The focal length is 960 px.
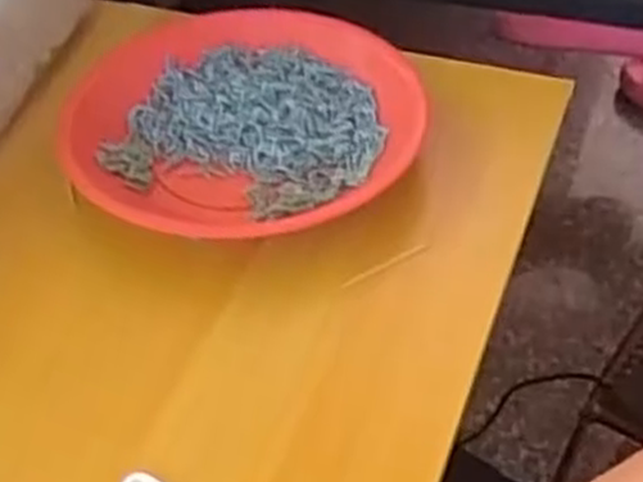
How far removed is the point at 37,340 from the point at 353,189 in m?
0.170

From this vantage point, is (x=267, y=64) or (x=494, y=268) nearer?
(x=494, y=268)

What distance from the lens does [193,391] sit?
421 mm

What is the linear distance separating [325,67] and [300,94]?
2.8 centimetres

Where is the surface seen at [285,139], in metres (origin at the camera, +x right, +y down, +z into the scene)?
(-0.020, -0.056, 0.525)

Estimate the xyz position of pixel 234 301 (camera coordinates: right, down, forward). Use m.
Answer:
(-0.040, 0.028, 0.441)

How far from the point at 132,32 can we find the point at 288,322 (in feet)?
0.836

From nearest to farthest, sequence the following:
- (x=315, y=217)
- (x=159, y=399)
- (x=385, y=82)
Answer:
(x=159, y=399), (x=315, y=217), (x=385, y=82)

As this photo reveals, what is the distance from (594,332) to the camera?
1.109 m

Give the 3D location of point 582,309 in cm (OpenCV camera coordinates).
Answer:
(30.4, 8.0, 113.7)

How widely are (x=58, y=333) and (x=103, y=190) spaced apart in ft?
0.262

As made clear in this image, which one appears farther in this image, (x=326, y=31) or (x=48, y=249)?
(x=326, y=31)

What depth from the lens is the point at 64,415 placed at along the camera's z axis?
1.369ft

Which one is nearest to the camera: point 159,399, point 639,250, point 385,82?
point 159,399

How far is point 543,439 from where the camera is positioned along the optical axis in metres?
1.024

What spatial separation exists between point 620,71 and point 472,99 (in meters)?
0.987

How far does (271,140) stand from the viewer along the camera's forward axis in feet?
1.725

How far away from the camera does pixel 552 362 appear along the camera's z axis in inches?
42.81

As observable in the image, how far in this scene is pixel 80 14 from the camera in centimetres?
60.6

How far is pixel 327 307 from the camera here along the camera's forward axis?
17.55 inches

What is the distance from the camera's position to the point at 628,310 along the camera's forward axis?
112.9cm

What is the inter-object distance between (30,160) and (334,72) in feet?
0.596

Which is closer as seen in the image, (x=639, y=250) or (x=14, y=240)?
(x=14, y=240)
